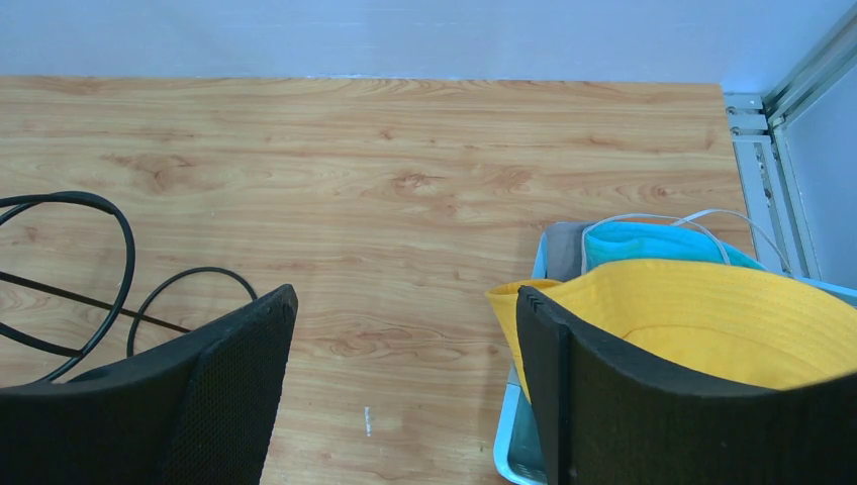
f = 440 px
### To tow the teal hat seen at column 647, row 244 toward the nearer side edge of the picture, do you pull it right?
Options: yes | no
yes

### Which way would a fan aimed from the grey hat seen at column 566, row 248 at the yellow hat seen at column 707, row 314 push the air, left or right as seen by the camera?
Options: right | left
right

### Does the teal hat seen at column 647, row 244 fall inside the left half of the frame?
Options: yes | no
no

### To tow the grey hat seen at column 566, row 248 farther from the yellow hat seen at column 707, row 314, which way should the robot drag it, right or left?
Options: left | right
left

